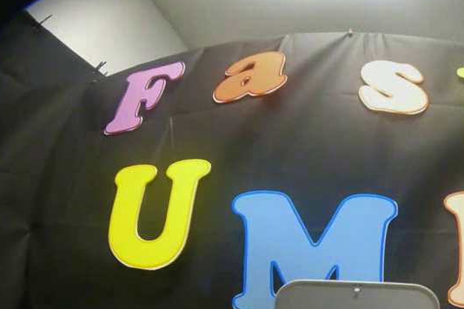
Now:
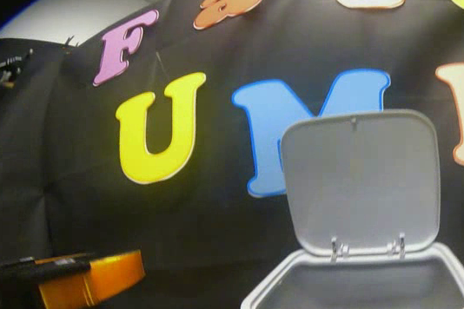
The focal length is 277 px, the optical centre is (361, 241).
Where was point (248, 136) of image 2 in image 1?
[242, 250]
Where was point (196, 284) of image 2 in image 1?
out of view
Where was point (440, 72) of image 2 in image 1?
[449, 201]
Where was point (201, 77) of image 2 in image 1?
[205, 166]
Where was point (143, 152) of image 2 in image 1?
[133, 232]
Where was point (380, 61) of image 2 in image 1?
[391, 182]
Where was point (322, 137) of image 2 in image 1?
[323, 298]
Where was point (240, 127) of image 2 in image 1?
[235, 237]
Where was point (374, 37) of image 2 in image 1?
[390, 151]
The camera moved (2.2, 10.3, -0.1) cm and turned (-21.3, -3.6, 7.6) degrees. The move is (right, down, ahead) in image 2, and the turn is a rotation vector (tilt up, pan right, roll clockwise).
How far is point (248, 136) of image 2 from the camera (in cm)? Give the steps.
In image 1: (242, 250)
Lens distortion: too large to triangulate
Estimated depth ≈ 52.8 cm
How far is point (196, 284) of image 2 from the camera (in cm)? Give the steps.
In image 1: out of view, so can't triangulate
Estimated depth ≈ 61.4 cm
